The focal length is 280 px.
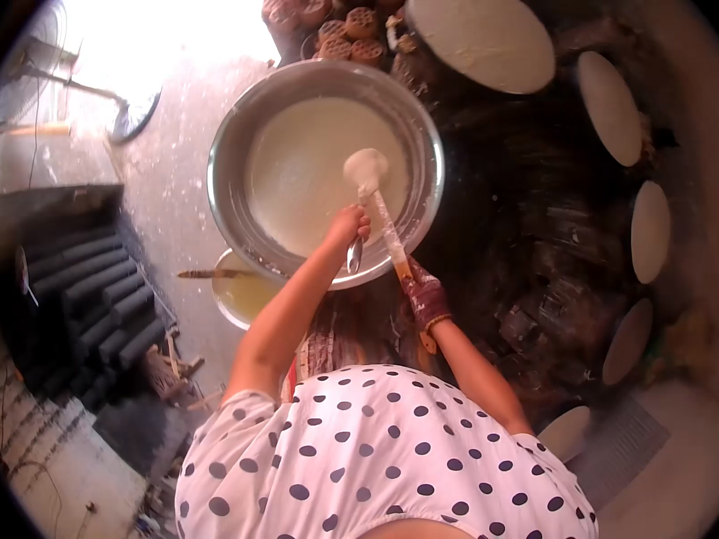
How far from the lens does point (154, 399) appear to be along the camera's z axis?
4.614 feet

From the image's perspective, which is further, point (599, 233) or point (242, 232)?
point (599, 233)

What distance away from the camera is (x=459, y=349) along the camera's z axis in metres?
0.438

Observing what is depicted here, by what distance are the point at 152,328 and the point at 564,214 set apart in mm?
2405

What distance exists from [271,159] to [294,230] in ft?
0.706

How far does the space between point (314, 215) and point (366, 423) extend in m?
0.620

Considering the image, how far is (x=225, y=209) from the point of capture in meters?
0.619

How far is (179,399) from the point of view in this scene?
143.4 cm

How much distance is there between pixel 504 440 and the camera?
0.252 meters

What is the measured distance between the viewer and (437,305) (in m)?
0.487

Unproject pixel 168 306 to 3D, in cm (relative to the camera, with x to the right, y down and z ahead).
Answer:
(-127.9, 23.3, 150.0)

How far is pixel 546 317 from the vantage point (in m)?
1.059

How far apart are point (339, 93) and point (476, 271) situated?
4.555 feet

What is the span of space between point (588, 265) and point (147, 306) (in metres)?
2.455

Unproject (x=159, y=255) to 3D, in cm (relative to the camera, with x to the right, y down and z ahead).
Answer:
(-128.2, -9.5, 142.0)

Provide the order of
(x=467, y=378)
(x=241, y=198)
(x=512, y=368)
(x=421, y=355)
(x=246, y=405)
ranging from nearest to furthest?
(x=246, y=405) → (x=467, y=378) → (x=241, y=198) → (x=421, y=355) → (x=512, y=368)

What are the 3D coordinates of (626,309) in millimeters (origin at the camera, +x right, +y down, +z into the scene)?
(1013, 146, 664)

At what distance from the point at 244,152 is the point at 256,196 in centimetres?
13.2

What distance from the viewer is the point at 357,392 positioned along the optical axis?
1.049 ft

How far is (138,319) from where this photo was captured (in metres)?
1.349

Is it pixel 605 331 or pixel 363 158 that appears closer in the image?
pixel 363 158

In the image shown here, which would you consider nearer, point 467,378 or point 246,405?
point 246,405

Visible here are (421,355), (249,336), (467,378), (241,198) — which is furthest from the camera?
(421,355)
